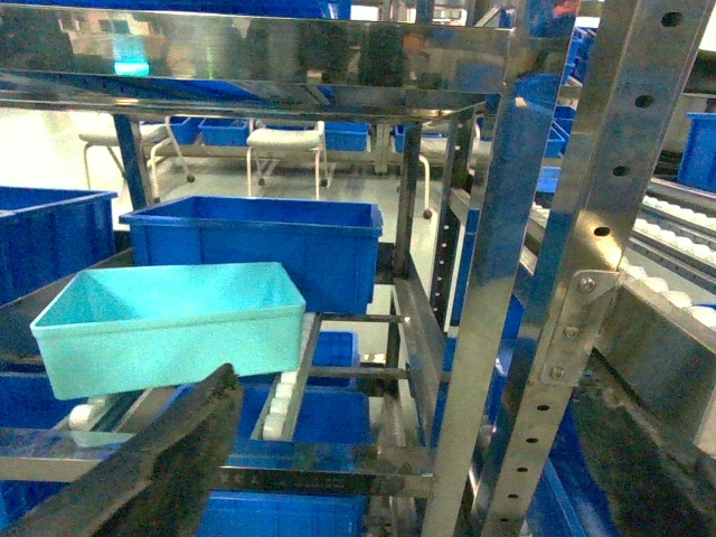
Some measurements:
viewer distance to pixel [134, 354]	0.56 m
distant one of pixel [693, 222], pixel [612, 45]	pixel [693, 222]
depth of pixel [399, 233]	1.10 m
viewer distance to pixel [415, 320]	0.86 m
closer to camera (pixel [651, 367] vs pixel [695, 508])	pixel [695, 508]
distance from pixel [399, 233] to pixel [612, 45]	0.81 m
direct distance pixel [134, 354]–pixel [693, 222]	0.95 m
